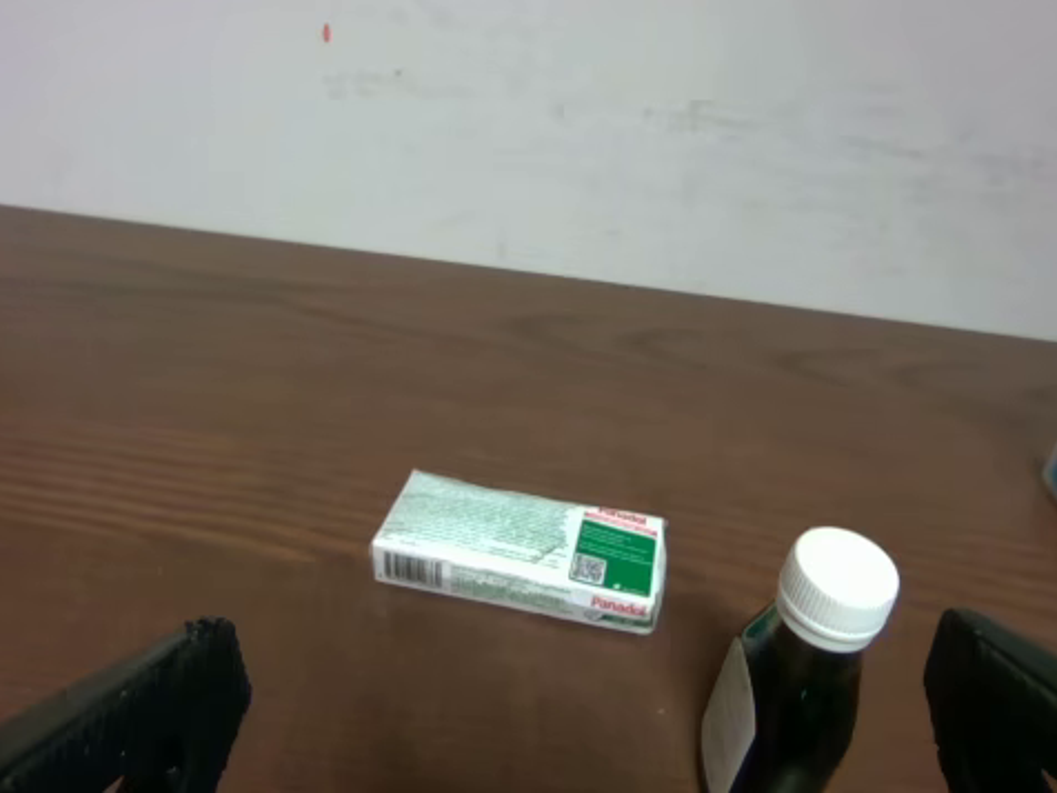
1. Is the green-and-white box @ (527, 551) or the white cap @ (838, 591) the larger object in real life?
green-and-white box
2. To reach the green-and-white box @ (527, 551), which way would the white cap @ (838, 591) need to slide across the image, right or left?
left
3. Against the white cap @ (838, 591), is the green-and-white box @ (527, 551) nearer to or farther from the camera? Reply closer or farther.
farther
